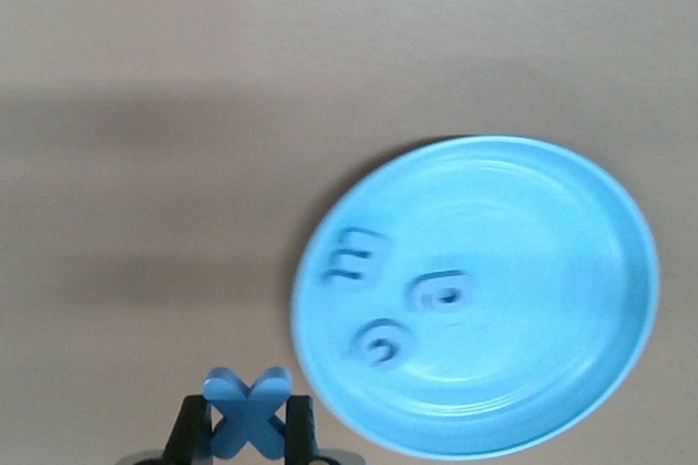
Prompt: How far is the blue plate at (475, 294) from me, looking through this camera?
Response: 32.2 cm

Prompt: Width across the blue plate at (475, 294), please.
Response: 19.7 cm

